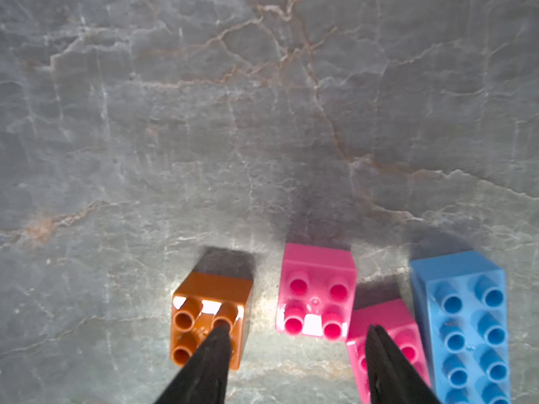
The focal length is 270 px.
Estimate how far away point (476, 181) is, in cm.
12.0
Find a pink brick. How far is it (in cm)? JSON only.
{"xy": [318, 265], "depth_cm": 11.0}
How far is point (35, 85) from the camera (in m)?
0.117
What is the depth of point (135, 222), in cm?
12.7
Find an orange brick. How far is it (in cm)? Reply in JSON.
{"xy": [213, 288], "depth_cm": 12.1}
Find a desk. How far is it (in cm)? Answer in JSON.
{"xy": [118, 123], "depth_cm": 11.9}
